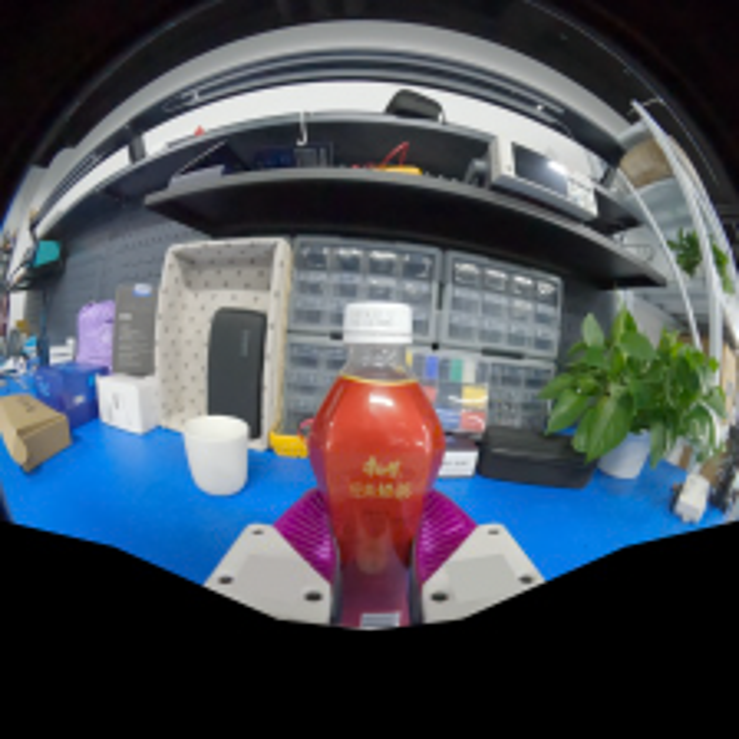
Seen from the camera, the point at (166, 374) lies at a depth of 46.1 centimetres.
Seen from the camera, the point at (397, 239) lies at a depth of 65.5 centimetres.
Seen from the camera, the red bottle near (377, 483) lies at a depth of 9.0 centimetres.
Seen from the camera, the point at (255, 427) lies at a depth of 45.6 centimetres.
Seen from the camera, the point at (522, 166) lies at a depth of 34.8 centimetres.
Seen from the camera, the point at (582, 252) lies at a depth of 45.4 centimetres.
